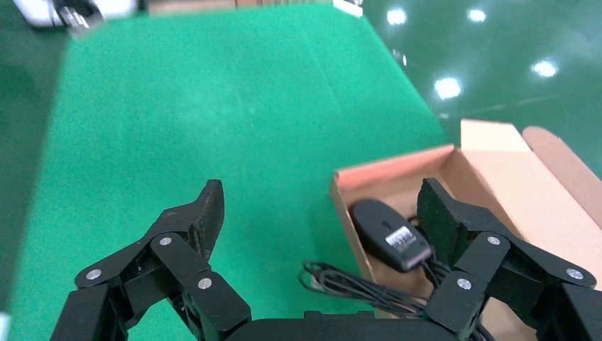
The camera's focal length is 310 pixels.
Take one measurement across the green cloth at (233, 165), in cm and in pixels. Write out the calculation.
Real span ≈ 52.6 cm
Opposite edges: (37, 183), (415, 150)
Apparent span = √((415 − 37)² + (183 − 150)²) = 379 px
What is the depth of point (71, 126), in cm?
45.4
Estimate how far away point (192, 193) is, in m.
0.405
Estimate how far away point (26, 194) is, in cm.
38.9
